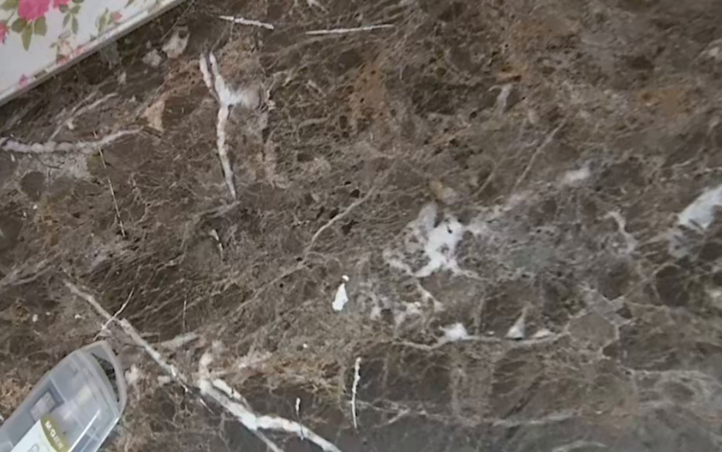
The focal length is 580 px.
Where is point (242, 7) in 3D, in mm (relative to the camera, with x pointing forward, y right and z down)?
(279, -59, -101)

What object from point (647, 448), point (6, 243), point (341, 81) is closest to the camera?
point (647, 448)

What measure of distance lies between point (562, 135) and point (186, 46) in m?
0.17

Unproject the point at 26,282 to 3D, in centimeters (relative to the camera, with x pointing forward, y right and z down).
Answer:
(28.8, -18.5, 3.0)

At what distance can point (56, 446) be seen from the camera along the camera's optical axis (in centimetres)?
25.9

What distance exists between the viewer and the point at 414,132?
0.26m

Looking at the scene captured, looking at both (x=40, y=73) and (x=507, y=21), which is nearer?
(x=507, y=21)

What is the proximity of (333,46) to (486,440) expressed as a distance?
169mm

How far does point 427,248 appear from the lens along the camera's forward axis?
257 mm

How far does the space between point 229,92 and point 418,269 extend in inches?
4.67

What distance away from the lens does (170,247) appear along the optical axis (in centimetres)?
27.6

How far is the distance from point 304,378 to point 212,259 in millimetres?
68

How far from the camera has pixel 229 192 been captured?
0.27m

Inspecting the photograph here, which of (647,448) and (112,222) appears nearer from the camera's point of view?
(647,448)

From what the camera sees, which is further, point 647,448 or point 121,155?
point 121,155

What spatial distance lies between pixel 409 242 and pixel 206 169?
10.2cm

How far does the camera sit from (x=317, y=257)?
10.38 inches

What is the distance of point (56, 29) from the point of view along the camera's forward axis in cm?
29.4

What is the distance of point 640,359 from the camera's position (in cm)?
24.3

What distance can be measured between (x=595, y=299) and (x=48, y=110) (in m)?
0.28

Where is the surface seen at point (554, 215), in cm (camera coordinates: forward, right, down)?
(25.1, 7.1, -0.4)

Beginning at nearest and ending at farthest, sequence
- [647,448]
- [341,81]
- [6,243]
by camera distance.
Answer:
[647,448] → [341,81] → [6,243]

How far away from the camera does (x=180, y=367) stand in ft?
0.89
